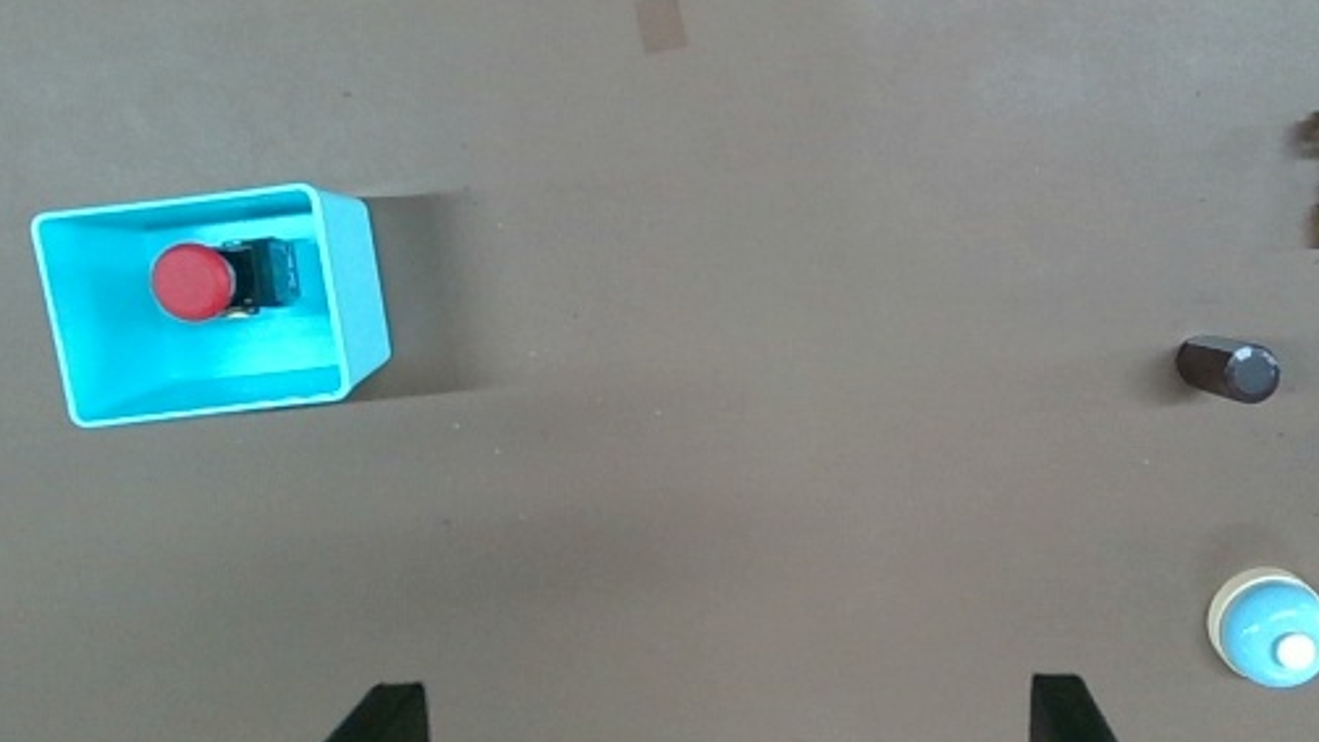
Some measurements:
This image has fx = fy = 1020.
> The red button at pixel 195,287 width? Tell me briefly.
Maybe 1.5 in.
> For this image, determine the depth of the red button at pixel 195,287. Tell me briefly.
I'd estimate 19.3 in.
